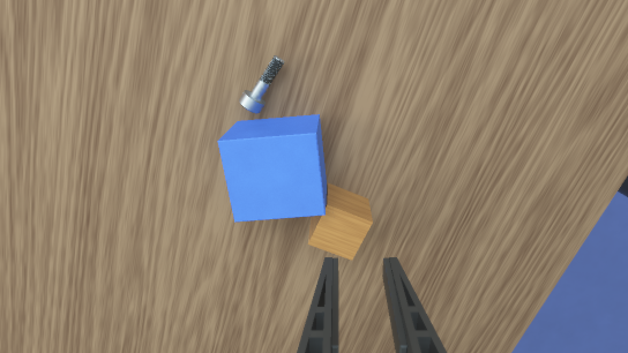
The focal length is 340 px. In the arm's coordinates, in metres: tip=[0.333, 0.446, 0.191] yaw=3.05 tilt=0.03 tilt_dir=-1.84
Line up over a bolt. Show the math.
Bolt: pixel (262, 87)
Spot straight below the gripper: (350, 170)
Gap right in the image ≈ -0.056 m
Gap up in the image ≈ 0.061 m
Image right, in the arm's axes = (cos(yaw), sin(yaw)) = (cos(3.05), sin(3.05)) = (-0.996, 0.091)
Image up, in the arm's axes = (-sin(yaw), cos(yaw)) = (-0.091, -0.996)
Move = gap right · image right + gap up · image up = -0.056 · (-0.996, 0.091) + 0.061 · (-0.091, -0.996) = (0.050, -0.066) m
Goal = tip + move = (0.333, 0.446) + (0.050, -0.066) = (0.383, 0.380) m
Distance to move = √(0.050² + (-0.066)²) = 0.083 m
Lined up before the move (within 0.02 m)? 0.083 ≥ 0.02, so no
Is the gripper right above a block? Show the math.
Block: pixel (341, 223)
Spot straight below the gripper: (350, 170)
Gap right in the image ≈ -0.007 m
Gap up in the image ≈ -0.023 m
Image right, in the arm's axes = (cos(yaw), sin(yaw)) = (cos(3.05), sin(3.05)) = (-0.996, 0.091)
Image up, in the arm's axes = (-sin(yaw), cos(yaw)) = (-0.091, -0.996)
Move = gap right · image right + gap up · image up = -0.007 · (-0.996, 0.091) + (-0.023) · (-0.091, -0.996) = (0.009, 0.022) m
Goal = tip + move = (0.333, 0.446) + (0.009, 0.022) = (0.342, 0.468) m
Distance to move = √(0.009² + 0.022²) = 0.024 m
Lined up (within 0.02 m)? 0.024 ≥ 0.02, so no
